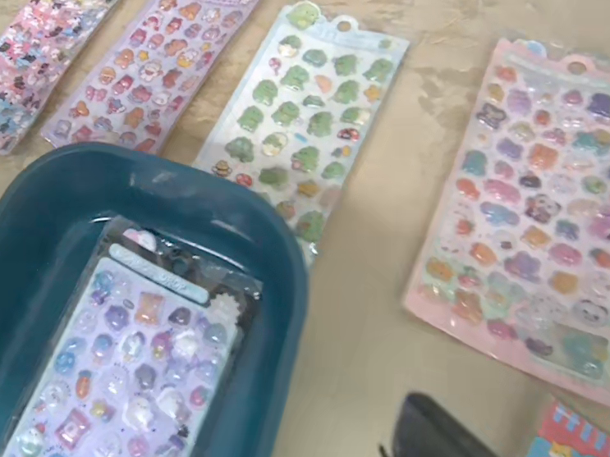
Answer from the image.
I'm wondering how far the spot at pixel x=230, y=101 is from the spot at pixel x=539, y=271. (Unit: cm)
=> ~20.3 centimeters.
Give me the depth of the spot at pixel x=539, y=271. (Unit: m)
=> ~0.363 meters.
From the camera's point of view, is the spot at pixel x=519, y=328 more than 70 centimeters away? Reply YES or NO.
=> NO.
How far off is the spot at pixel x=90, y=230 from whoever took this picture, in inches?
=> ~13.8 inches.
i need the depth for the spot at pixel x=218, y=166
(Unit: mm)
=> ~386 millimeters.
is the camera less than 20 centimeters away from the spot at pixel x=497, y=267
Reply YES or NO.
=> NO.
